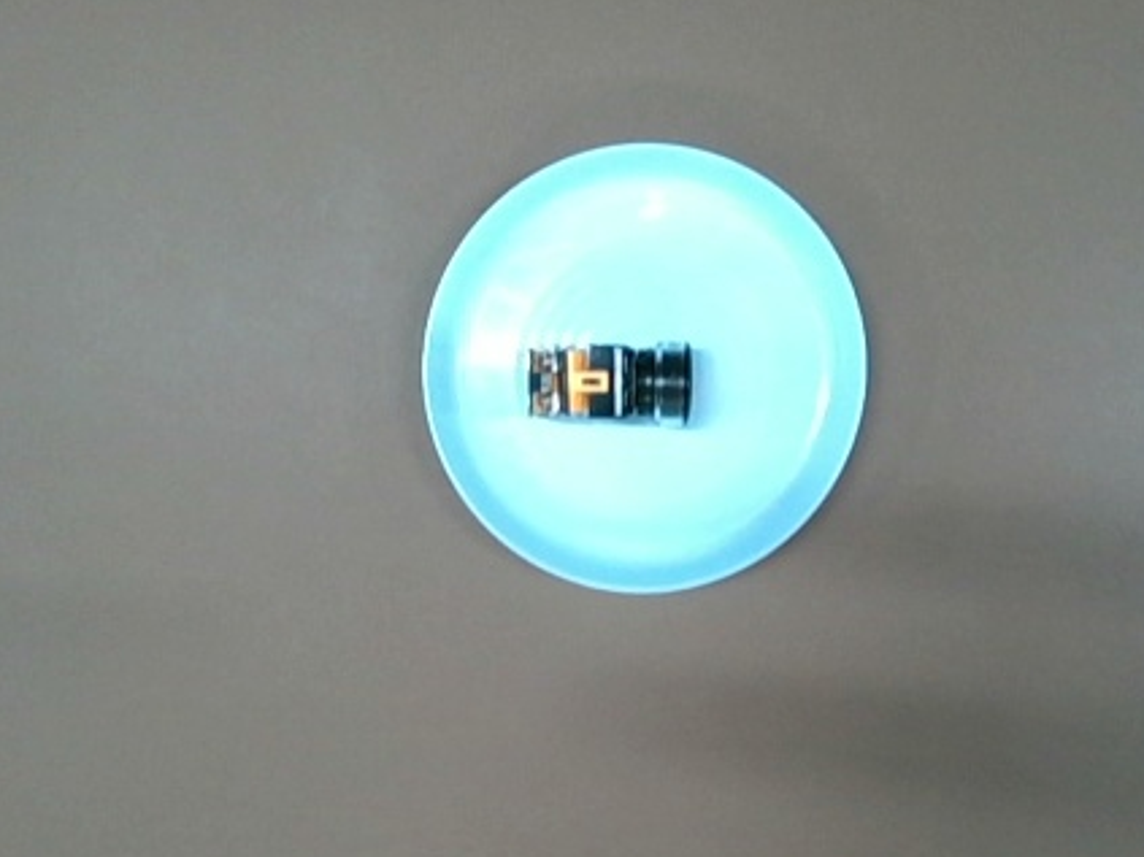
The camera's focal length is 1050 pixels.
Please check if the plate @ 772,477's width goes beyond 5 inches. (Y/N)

Y

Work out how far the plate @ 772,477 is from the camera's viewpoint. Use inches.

About 17.7 inches from the camera.

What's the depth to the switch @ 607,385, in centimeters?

It's about 42.1 centimeters away.

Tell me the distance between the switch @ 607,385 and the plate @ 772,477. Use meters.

approx 0.084 meters

